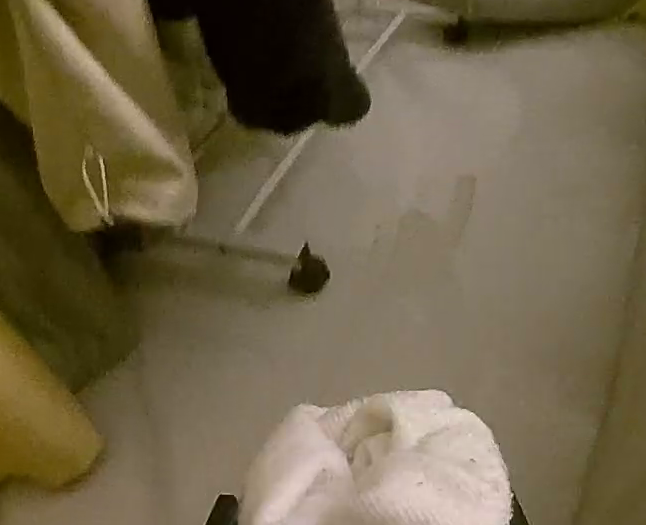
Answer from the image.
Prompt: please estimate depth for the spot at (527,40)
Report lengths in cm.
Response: 108.3 cm

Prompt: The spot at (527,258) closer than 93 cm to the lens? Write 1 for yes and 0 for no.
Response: 1

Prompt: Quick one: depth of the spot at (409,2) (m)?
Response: 1.201 m

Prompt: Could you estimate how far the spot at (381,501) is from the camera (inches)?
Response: 3.5 in

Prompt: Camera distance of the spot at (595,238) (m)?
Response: 0.718 m

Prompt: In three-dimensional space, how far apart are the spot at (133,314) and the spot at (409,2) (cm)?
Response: 84.9 cm

